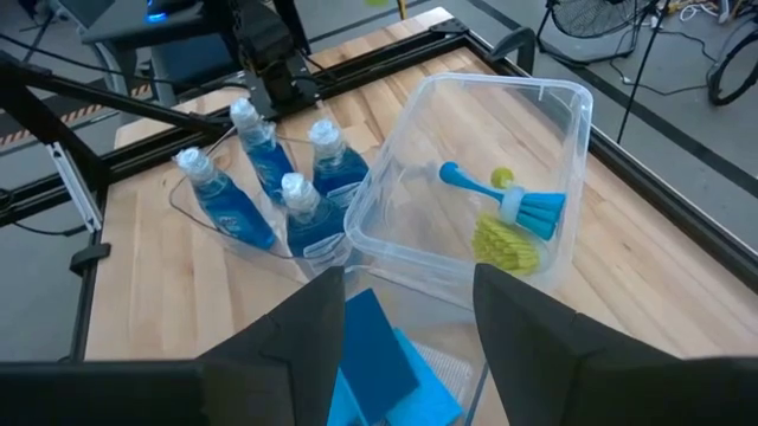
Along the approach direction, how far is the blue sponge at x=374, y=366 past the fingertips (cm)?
~18.3 cm
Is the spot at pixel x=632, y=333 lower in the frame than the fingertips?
yes
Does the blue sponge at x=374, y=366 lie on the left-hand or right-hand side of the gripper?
left
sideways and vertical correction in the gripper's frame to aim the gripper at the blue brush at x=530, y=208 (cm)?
right 11.0 cm; down 4.5 cm
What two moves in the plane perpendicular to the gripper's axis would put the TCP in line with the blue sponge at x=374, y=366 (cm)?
left 1.1 cm; down 19.5 cm
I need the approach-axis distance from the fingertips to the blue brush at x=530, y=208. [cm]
~18.7 cm
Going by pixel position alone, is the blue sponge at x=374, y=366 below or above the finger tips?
below
